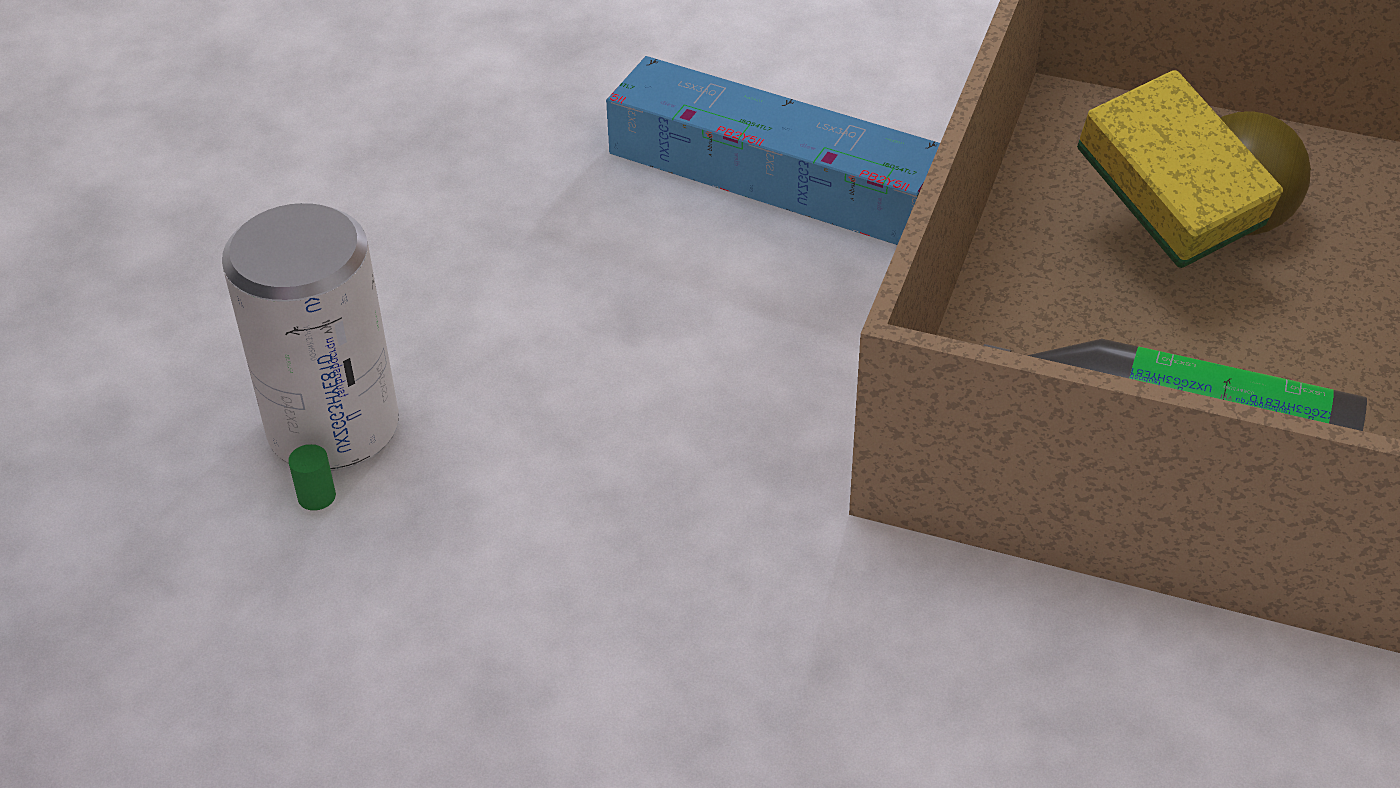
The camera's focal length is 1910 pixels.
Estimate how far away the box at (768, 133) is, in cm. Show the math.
True size ~ 6.0 cm
Endpoints: (749, 197), (780, 96)
Size in pixels = sqrt((780 - 749)**2 + (197 - 96)**2) = 106 px
Distance = focal length * true size / size in pixels = 1910 * 6.0 / 106 = 108.1 cm
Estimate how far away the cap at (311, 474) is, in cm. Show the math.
True size ~ 3.2 cm
Endpoints: (304, 445), (320, 509)
Size in pixels = sqrt((320 - 304)**2 + (509 - 445)**2) = 66 px
Distance = focal length * true size / size in pixels = 1910 * 3.2 / 66 = 92.6 cm
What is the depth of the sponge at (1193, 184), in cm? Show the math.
True size ~ 9.6 cm
Endpoints: (1119, 96), (1239, 238)
Size in pixels = sqrt((1239 - 1119)**2 + (238 - 96)**2) = 186 px
Distance = focal length * true size / size in pixels = 1910 * 9.6 / 186 = 98.6 cm
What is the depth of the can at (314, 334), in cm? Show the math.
True size ~ 13.2 cm
Endpoints: (283, 206), (348, 467)
Size in pixels = sqrt((348 - 283)**2 + (467 - 206)**2) = 269 px
Distance = focal length * true size / size in pixels = 1910 * 13.2 / 269 = 93.7 cm
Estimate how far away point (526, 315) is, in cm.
101.5
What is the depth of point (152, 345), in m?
1.003
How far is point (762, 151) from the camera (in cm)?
105.1
